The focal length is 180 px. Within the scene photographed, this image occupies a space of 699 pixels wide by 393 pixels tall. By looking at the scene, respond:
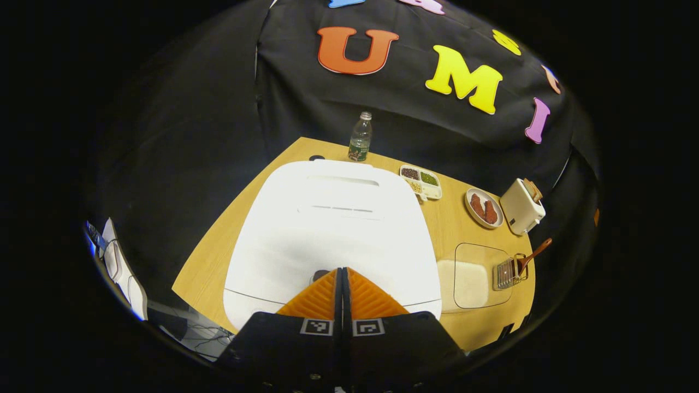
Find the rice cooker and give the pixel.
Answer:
(327, 229)

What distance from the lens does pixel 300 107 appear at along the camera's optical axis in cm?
61.6

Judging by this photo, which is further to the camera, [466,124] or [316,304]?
[466,124]

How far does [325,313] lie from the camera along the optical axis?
0.084 m

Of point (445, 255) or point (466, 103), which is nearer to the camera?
point (445, 255)

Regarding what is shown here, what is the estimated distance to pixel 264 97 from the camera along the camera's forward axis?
1.897 ft

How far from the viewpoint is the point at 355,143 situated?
0.452 meters

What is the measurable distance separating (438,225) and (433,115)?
0.475m

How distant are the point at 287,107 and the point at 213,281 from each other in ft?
2.453

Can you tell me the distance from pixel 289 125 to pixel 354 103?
31.5cm

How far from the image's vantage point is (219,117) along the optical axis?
45.9 cm

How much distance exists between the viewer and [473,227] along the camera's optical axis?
1.425 ft

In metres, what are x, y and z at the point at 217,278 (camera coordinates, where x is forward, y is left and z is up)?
(0.231, 0.256, -0.174)

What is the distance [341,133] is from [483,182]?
0.761 meters

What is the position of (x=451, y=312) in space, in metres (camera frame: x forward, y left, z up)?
(0.249, -0.221, -0.278)

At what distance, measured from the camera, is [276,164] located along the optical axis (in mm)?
508

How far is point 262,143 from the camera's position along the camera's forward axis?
0.742 meters

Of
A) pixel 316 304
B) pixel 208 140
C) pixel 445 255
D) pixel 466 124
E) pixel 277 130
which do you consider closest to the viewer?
pixel 316 304
